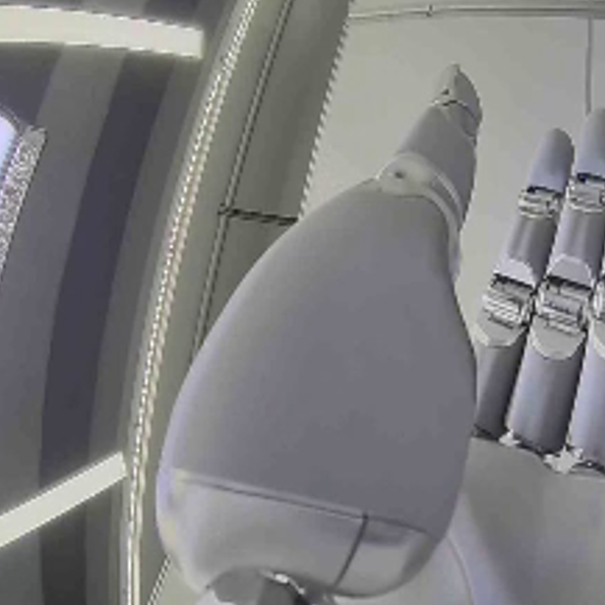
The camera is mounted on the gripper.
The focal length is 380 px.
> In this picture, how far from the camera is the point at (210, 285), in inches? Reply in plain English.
The point at (210, 285) is at a depth of 73.7 inches.
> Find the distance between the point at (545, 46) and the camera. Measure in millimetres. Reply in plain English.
Looking through the camera, the point at (545, 46) is about 758 millimetres away.
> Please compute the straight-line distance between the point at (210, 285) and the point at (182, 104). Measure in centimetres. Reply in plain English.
Between the point at (210, 285) and the point at (182, 104), the distance is 68.3 centimetres.
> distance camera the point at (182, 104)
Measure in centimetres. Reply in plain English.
The point at (182, 104) has a depth from the camera of 163.7 centimetres.
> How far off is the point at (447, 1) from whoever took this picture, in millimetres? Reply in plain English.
The point at (447, 1) sits 958 millimetres from the camera.
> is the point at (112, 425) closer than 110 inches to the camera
yes
